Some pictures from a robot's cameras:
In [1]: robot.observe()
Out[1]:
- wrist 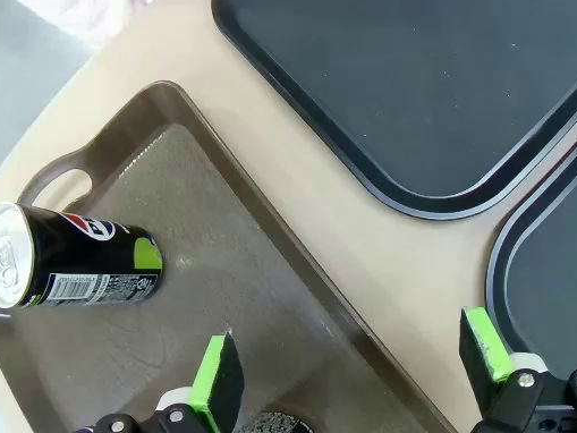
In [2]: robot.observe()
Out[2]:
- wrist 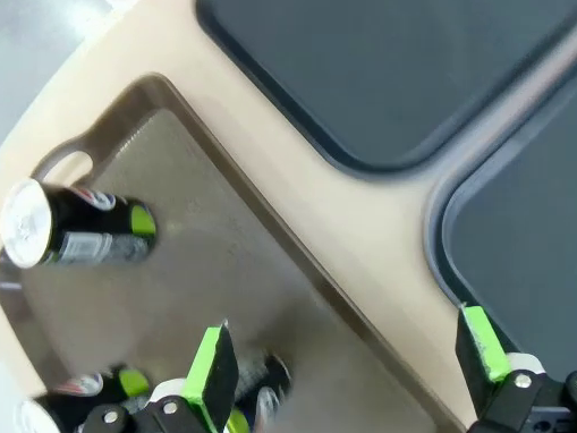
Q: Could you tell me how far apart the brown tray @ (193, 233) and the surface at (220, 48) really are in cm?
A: 15.2 centimetres
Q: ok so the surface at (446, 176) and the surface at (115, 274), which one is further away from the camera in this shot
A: the surface at (115, 274)
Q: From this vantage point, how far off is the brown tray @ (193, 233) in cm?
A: 31.3 centimetres
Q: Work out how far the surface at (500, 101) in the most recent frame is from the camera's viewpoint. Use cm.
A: 26.1 centimetres
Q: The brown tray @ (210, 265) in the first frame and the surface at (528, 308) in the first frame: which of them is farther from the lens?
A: the brown tray @ (210, 265) in the first frame
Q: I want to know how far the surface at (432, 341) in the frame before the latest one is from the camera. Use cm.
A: 22.7 centimetres
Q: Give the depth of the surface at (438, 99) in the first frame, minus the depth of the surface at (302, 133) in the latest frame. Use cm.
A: -5.6 centimetres
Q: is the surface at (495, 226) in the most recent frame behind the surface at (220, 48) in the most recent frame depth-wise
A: nope
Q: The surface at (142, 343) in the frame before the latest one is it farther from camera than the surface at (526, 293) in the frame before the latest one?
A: yep
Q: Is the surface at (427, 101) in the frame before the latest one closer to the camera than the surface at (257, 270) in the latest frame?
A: yep
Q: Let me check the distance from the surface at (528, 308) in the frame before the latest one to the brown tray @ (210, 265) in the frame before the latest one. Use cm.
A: 20.2 centimetres
